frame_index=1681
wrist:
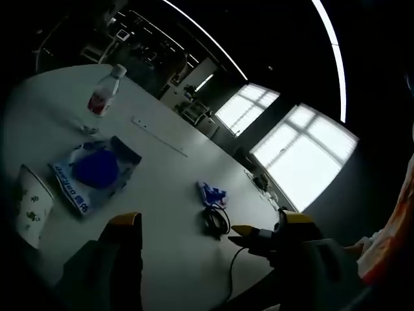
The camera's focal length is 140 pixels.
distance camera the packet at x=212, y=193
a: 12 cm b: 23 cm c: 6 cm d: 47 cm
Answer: d
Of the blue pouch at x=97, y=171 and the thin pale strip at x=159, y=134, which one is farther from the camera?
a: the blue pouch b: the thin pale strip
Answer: b
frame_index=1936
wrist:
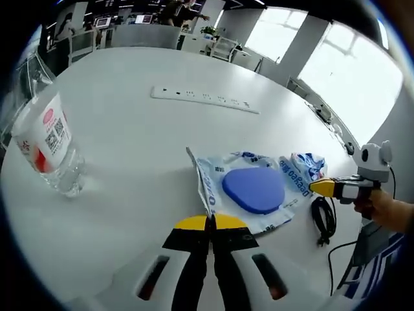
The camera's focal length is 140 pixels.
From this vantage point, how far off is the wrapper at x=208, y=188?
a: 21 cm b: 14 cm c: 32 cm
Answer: b
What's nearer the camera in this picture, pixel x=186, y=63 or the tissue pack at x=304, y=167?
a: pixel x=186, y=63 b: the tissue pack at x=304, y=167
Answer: b
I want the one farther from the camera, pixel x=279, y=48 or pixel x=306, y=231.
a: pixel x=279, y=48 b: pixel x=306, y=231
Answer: a
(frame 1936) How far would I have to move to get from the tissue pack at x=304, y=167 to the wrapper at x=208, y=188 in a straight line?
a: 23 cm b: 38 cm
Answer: a
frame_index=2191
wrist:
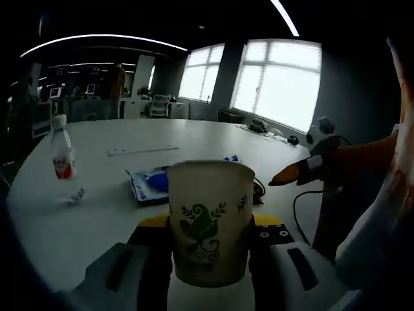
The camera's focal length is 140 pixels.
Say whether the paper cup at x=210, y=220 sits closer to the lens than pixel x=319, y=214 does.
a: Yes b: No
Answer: a
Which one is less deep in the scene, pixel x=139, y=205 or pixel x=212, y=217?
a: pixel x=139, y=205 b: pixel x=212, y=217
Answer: b
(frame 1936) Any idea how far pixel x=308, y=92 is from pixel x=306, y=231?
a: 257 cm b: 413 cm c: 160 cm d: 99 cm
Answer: a
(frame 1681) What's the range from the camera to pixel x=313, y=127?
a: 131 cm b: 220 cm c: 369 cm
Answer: b
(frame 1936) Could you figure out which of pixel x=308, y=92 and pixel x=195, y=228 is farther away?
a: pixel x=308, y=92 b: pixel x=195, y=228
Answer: a
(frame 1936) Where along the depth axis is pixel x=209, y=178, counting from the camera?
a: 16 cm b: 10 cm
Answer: a
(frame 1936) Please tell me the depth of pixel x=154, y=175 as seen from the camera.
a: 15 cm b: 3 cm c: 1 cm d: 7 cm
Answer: a
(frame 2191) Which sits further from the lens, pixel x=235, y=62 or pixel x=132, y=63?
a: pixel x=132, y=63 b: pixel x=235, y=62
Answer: a
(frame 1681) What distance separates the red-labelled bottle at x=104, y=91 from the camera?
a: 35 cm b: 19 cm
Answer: b
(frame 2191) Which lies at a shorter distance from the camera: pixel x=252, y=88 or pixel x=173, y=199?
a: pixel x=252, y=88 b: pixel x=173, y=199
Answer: b
